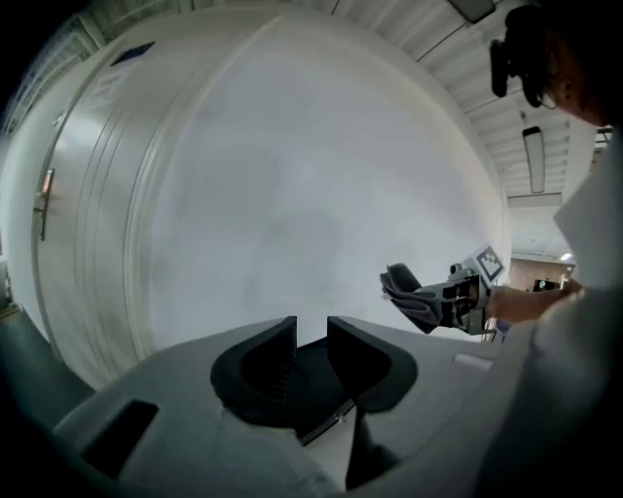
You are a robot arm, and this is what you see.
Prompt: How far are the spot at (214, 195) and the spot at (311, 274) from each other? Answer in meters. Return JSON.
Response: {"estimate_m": 0.319}

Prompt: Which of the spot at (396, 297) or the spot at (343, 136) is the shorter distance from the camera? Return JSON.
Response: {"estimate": "spot at (396, 297)"}

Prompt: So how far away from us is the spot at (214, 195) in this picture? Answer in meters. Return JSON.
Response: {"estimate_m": 0.301}

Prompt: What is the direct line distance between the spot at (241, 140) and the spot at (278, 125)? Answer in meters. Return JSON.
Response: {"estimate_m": 0.107}

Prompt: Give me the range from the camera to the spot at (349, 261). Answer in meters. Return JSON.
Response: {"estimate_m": 0.422}

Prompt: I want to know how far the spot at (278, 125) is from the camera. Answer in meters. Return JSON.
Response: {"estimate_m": 0.324}

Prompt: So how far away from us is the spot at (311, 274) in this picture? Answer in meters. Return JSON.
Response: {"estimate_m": 0.395}

